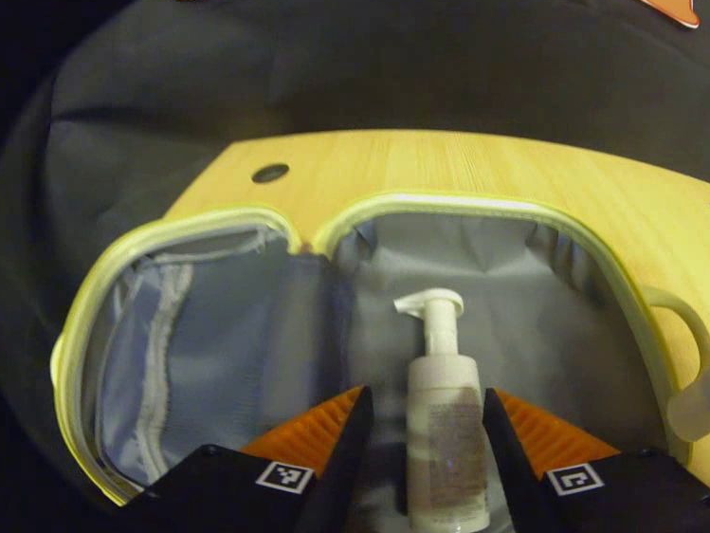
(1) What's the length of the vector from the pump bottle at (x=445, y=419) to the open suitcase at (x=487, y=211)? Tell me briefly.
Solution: Around 18.4 cm.
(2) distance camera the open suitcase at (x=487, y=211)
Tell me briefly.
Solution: Approximately 22.7 cm.
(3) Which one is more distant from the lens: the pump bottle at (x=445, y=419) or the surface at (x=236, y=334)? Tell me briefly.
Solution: The surface at (x=236, y=334).
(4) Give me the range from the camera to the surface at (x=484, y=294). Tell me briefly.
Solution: Close to 23.8 cm.
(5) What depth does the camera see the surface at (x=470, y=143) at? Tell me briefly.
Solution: About 43.2 cm from the camera.
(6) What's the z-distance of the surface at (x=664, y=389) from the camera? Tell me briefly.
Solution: 10.6 cm or so.
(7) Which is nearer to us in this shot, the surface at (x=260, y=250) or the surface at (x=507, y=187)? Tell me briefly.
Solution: The surface at (x=260, y=250).
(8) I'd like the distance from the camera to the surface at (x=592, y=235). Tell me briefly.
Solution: 18.8 cm or so.
